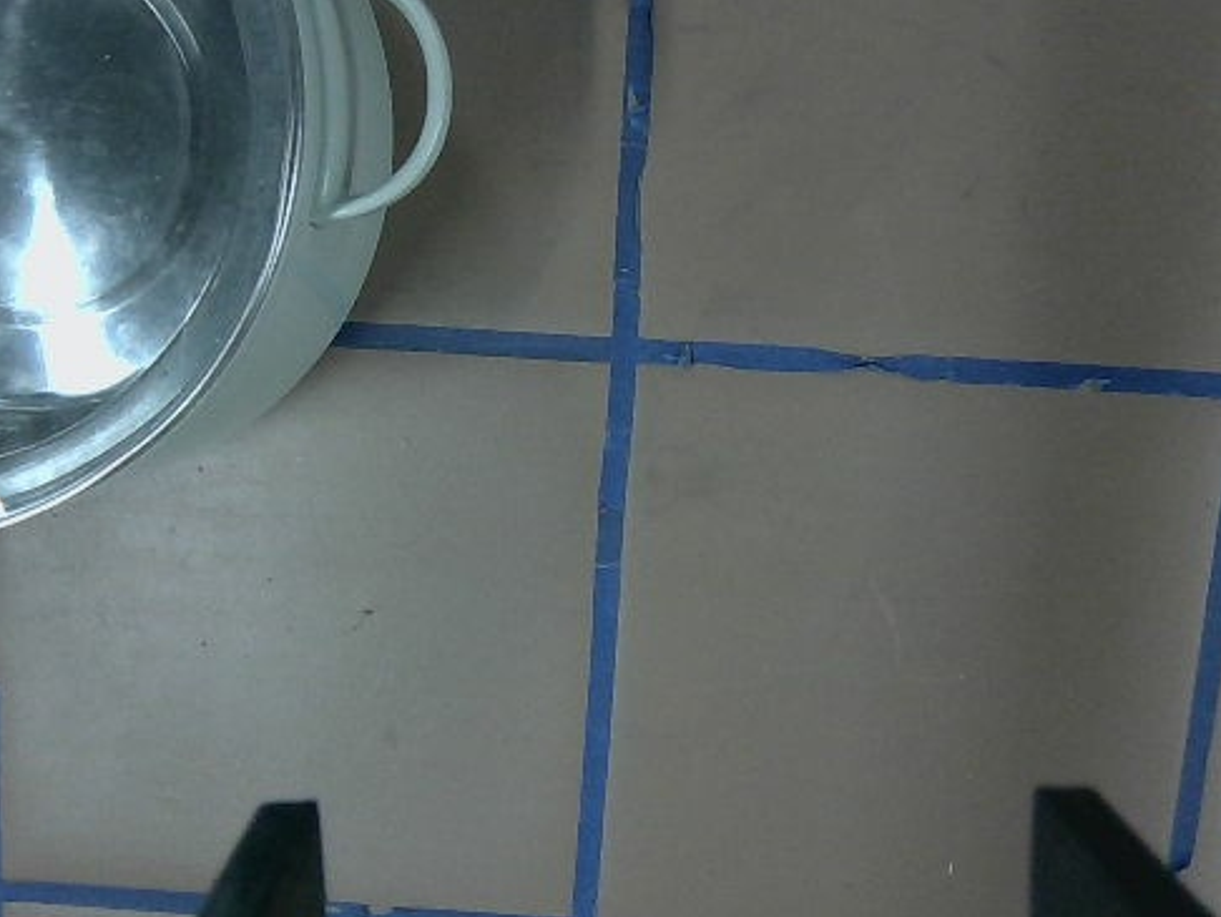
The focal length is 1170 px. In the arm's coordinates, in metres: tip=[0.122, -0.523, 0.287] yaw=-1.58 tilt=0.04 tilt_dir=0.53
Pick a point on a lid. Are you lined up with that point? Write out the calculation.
Lid: at (38, 89)
Going straight down, the gripper lands at: (633, 489)
Offset right in the picture ≈ -0.198 m
Offset up in the picture ≈ 0.148 m
Picture right, in the arm's axes = (cos(yaw), sin(yaw)) = (cos(-1.58), sin(-1.58)) = (-0.009, -1.000)
Picture up, in the arm's axes = (-sin(yaw), cos(yaw)) = (1.000, -0.009)
Move = offset right * picture right + offset up * picture up = -0.198 * (-0.009, -1.000) + 0.148 * (1.000, -0.009) = (0.150, 0.197) m
New position = tip + move = (0.122, -0.523) + (0.150, 0.197) = (0.272, -0.326) m
Distance to move = sqrt(0.150^2 + 0.197^2) = 0.248 m
Lined up (within 0.02 m)? 0.248 >= 0.02, so no
